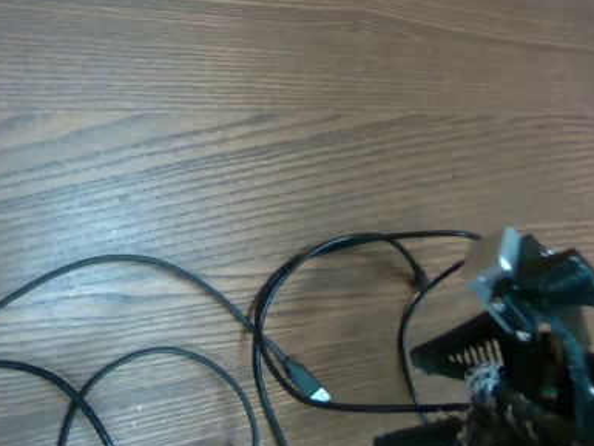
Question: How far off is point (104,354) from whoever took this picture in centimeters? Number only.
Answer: 31.7

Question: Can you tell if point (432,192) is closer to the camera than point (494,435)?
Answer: no

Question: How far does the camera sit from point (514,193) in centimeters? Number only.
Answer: 55.4

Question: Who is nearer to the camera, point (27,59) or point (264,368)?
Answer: point (27,59)

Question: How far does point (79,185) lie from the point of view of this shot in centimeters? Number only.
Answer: 32.4

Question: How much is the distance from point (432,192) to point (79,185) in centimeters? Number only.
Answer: 32.2

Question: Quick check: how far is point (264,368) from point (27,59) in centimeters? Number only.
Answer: 27.6

